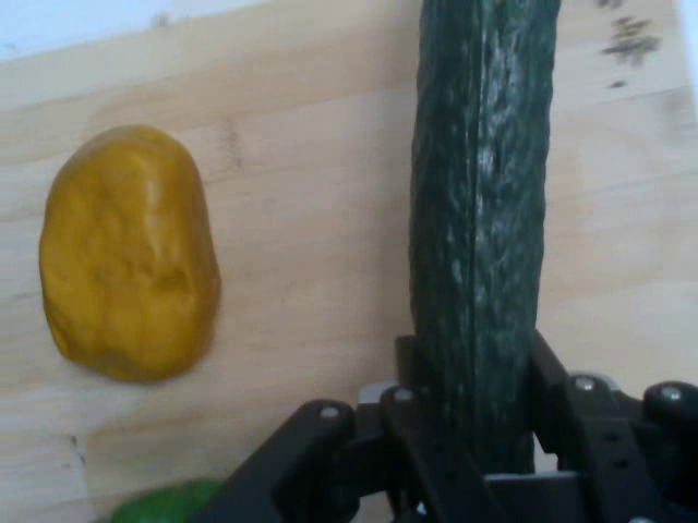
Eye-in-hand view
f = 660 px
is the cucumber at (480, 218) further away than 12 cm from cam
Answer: Yes
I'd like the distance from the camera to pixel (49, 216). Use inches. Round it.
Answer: Roughly 9 in
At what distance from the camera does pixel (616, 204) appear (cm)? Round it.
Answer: Roughly 25 cm
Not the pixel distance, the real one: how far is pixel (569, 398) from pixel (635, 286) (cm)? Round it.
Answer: Roughly 14 cm
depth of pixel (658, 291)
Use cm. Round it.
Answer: Roughly 25 cm
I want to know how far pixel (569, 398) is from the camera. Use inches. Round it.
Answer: Roughly 5 in
